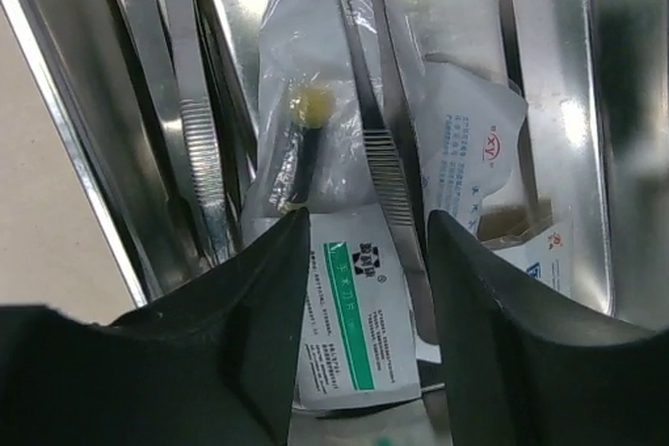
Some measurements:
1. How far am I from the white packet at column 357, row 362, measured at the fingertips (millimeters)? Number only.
71
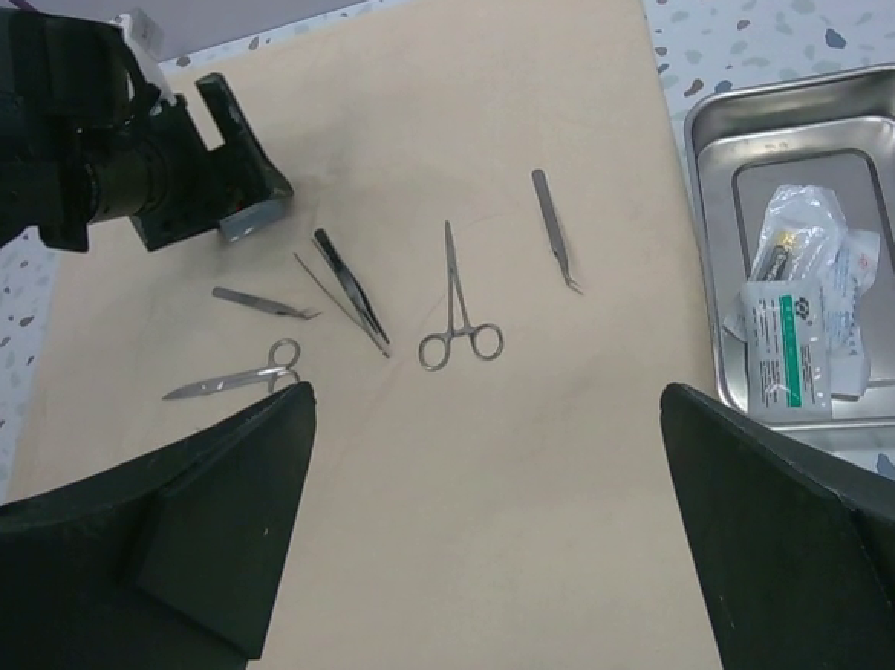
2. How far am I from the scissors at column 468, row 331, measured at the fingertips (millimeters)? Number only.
309
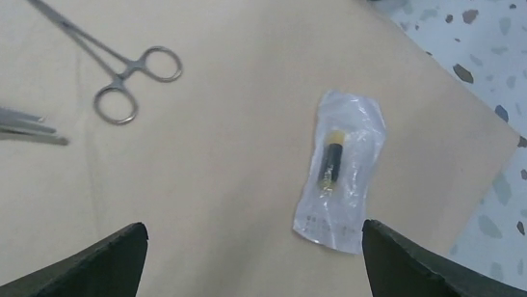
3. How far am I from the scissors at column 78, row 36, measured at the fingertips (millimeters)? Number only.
195
